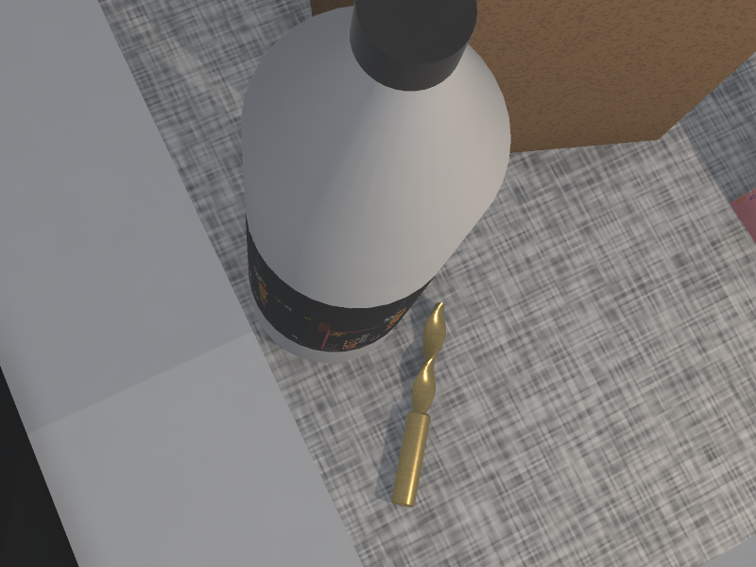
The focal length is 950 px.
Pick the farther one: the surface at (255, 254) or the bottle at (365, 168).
Comparing how far the surface at (255, 254) and the bottle at (365, 168) are from the camera, the farther is the surface at (255, 254).
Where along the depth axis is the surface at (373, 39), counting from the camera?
Along the camera's viewing axis, the surface at (373, 39) is 22.7 centimeters out.
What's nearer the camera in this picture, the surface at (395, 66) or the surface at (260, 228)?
In the comparison between the surface at (395, 66) and the surface at (260, 228), the closer to the camera is the surface at (395, 66).
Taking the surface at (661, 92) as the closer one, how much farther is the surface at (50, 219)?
From the viewpoint, the surface at (50, 219) is farther than the surface at (661, 92) by approximately 78.3 centimeters.
